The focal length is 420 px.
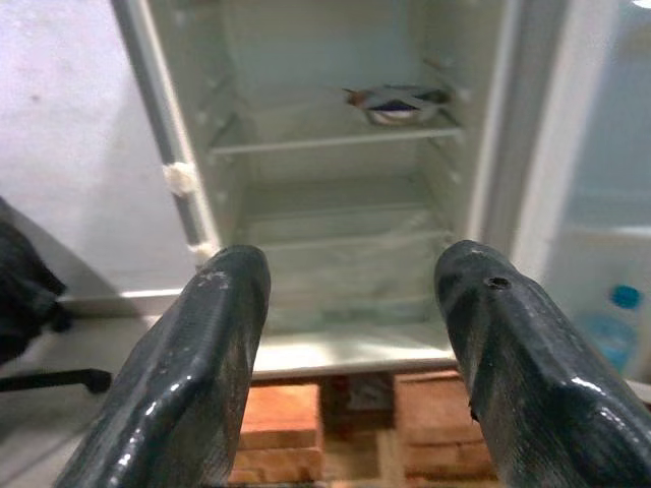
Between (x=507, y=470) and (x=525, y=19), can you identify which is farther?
(x=525, y=19)

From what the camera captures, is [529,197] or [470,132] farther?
[470,132]

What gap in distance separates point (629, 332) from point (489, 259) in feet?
1.856

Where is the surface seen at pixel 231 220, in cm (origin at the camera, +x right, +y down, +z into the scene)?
(-16.4, -3.9, 70.0)

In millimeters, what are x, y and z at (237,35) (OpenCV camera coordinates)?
(-163, -374, 741)

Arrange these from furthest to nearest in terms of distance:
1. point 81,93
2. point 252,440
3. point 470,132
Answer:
point 81,93 > point 252,440 > point 470,132

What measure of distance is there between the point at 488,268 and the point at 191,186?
52.0 cm

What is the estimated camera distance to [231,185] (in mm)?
713

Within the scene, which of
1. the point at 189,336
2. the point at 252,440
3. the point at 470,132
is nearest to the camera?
the point at 189,336

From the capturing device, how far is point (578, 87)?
0.368 meters

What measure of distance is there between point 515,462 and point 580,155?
402 mm

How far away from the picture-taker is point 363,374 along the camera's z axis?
2.584 feet

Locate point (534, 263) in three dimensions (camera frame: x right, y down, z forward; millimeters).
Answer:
(236, 24, 472)

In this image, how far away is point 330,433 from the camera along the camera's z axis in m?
0.896

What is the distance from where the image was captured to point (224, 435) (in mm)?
67

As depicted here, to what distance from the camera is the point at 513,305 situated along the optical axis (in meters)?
0.069

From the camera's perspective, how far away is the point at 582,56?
1.185 feet

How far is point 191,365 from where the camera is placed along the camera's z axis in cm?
5.8

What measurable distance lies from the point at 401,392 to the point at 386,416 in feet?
0.586

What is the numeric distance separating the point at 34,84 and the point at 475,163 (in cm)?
90.5

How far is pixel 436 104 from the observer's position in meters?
0.609

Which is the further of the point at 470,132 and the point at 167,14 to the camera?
the point at 470,132

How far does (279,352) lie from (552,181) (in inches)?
22.31
